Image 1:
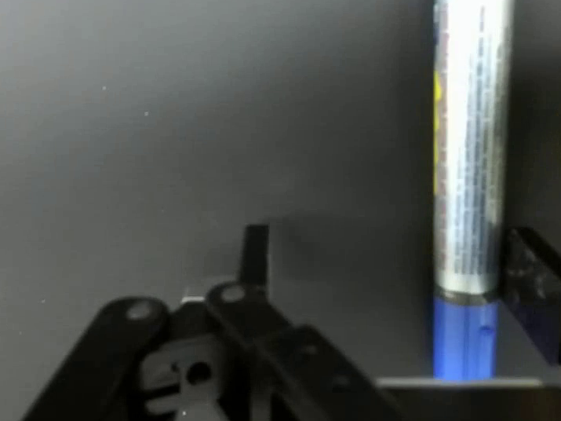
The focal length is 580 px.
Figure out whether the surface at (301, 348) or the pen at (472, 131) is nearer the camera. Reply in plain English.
The surface at (301, 348) is closer to the camera.
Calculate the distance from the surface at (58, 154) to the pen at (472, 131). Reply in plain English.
I get 0.120 m.
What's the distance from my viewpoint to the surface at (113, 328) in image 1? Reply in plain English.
The depth is 0.109 m.
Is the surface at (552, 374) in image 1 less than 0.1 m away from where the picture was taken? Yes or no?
No
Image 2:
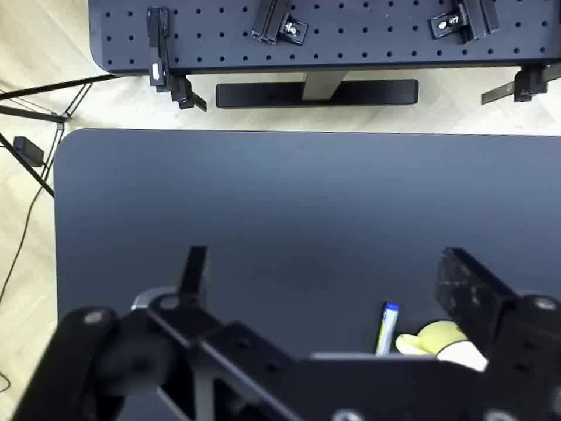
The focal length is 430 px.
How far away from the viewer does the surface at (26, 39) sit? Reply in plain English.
1.298 m, roughly.
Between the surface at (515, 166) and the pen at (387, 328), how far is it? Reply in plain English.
Around 0.277 m.
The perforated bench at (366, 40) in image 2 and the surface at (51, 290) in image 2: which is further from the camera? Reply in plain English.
The surface at (51, 290) in image 2, I'd say.
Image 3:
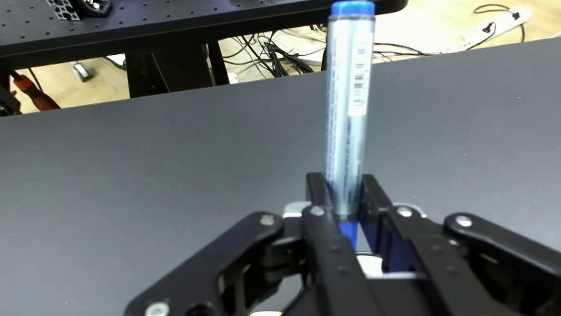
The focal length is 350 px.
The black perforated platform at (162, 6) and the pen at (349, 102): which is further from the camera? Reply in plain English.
That would be the black perforated platform.
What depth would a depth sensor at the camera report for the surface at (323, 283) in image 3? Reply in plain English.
The surface at (323, 283) in image 3 sits about 0.084 m away.
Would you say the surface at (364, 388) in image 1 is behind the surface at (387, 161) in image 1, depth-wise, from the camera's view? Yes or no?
No
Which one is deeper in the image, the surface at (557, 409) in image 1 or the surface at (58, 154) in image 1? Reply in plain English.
The surface at (58, 154) in image 1 is further away.
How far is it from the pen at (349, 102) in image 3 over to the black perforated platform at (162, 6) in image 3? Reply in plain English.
~0.401 m
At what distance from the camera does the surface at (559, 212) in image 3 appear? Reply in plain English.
It's 0.333 m away.
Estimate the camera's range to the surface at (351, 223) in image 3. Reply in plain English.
0.163 m.
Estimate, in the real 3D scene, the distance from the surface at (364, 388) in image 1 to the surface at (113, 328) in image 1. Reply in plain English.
Around 0.049 m.
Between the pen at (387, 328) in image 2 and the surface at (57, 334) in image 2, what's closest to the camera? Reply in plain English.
The surface at (57, 334) in image 2 sits closer.
